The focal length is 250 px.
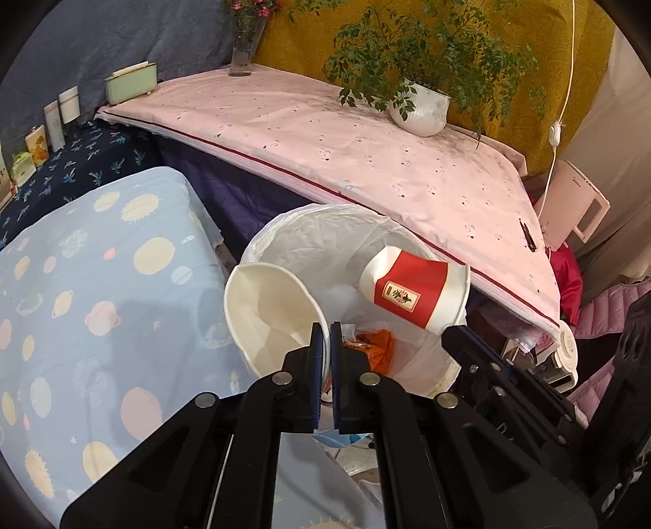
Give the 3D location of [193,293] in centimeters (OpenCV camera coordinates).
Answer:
(-13.0, 2.8, 21.8)

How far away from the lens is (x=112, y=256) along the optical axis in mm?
217

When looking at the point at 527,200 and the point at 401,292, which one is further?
the point at 527,200

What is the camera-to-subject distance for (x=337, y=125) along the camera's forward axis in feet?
1.563

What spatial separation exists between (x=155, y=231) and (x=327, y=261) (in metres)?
0.240

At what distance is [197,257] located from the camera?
247mm

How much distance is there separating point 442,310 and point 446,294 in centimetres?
1.3

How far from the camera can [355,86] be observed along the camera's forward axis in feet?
1.577

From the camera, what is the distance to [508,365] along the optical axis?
0.117 meters

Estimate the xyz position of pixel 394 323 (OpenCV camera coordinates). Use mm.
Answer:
(106, 91, 370)

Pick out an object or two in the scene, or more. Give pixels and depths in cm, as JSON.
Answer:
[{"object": "lined trash bin", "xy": [322, 232], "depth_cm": 32.3}]

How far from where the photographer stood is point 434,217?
31.6 centimetres

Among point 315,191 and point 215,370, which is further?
point 315,191

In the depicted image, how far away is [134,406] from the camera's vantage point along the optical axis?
139 millimetres

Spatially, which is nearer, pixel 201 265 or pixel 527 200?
pixel 201 265

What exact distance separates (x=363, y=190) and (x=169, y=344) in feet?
0.941

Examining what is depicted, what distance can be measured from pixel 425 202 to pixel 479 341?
250mm

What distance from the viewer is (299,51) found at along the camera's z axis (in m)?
0.750
